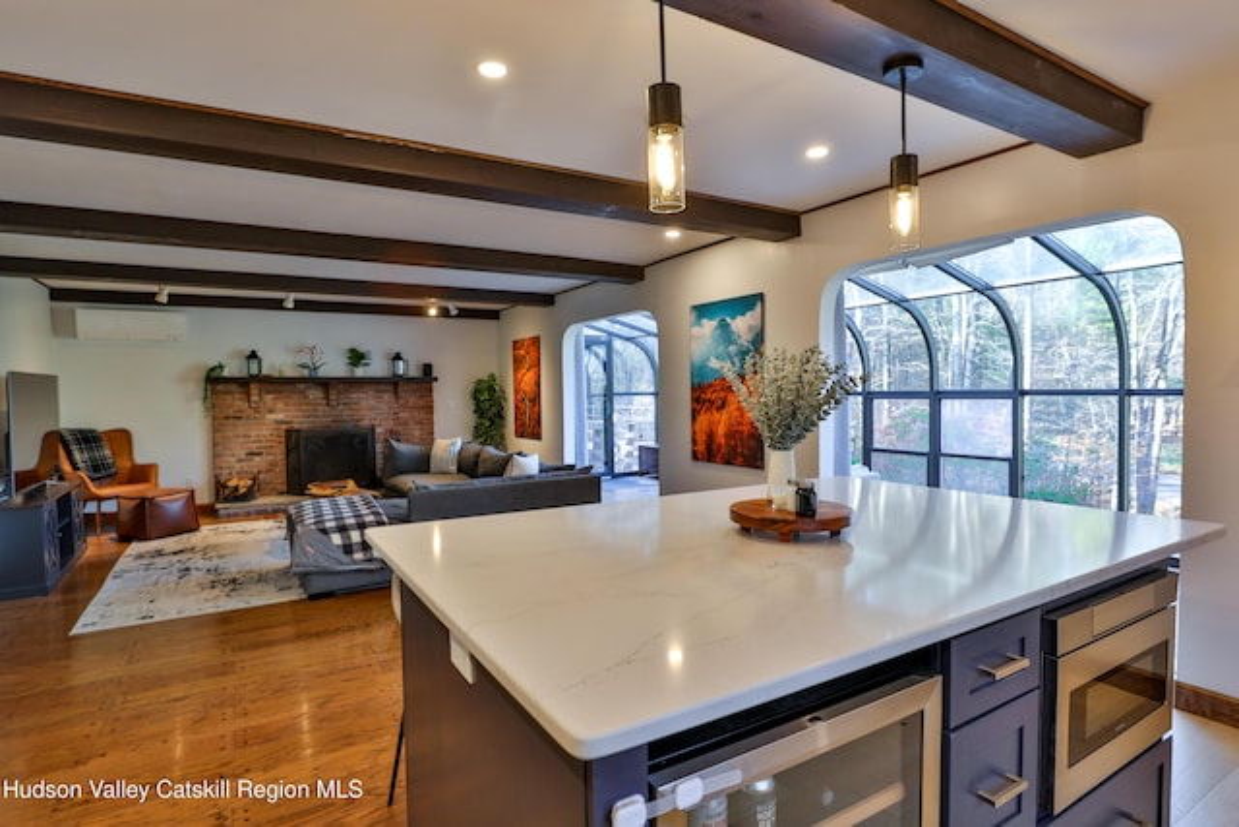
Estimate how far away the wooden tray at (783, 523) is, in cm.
180.6
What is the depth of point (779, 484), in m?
1.910
